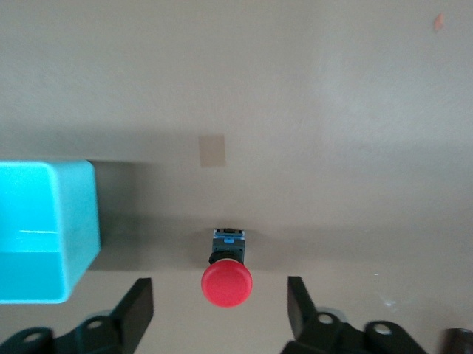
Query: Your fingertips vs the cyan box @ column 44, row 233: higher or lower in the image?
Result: lower
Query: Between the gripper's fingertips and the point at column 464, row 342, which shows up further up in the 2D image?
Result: the gripper's fingertips
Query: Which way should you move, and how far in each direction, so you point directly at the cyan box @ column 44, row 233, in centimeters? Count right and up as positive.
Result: [-17.8, 0.1]
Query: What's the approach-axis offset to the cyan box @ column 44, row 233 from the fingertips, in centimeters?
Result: 11.1
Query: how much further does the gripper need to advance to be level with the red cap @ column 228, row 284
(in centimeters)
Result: 4.3
